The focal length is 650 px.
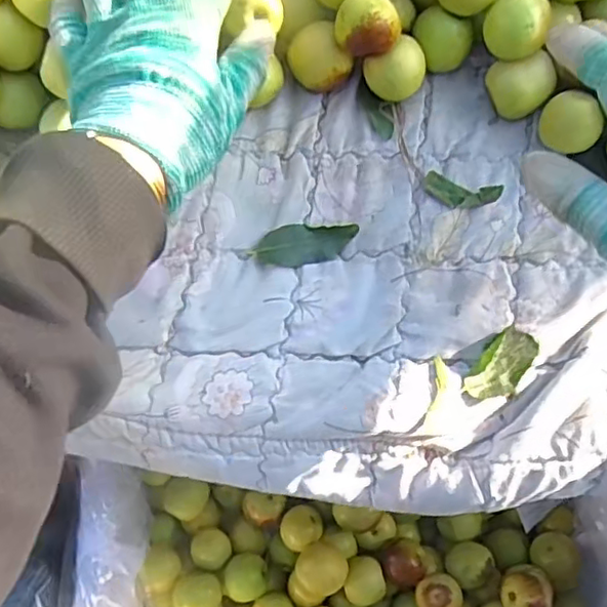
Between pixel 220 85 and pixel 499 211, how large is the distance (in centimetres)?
18.3

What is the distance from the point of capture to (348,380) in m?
0.35

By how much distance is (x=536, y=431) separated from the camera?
34.2 centimetres

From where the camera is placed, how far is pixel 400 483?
0.36 meters

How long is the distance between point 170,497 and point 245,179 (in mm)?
282

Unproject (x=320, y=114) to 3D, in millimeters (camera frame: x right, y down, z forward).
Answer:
(10, -115, 392)

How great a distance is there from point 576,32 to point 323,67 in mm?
144

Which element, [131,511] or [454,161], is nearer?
[454,161]

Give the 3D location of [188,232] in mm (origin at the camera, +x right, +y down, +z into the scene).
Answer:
(-67, -42, 376)

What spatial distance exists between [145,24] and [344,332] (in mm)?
184

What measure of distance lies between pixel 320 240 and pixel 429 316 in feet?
0.25

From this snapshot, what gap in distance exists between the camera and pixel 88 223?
0.23 meters

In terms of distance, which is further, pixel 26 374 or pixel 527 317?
pixel 527 317

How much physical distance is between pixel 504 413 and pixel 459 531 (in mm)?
222

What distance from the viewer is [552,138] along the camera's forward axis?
38.4 centimetres

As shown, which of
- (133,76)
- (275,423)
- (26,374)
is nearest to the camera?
(26,374)

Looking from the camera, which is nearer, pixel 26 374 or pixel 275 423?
pixel 26 374

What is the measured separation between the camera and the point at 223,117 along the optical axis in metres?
0.29

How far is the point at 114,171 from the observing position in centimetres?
24.5

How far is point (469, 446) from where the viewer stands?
14.17 inches

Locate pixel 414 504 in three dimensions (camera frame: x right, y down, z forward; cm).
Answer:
(6.3, 11.3, 36.3)

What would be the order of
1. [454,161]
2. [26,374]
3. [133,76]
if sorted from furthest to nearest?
[454,161] → [133,76] → [26,374]

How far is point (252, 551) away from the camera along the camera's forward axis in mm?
541
